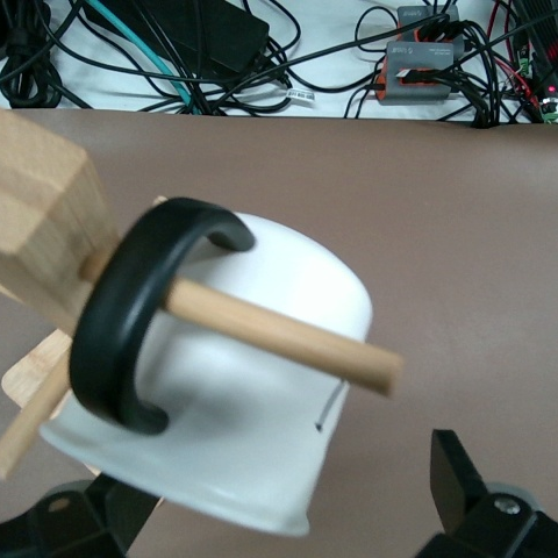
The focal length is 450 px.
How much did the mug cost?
The photo can't tell me what the mug cost.

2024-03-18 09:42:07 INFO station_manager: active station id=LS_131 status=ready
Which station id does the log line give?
LS_131

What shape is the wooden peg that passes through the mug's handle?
A long, round rod

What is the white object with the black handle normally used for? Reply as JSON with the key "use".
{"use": "holding drinks"}

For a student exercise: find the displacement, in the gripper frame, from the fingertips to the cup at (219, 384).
left: 0.7 in, up: 1.6 in, back: 1.7 in

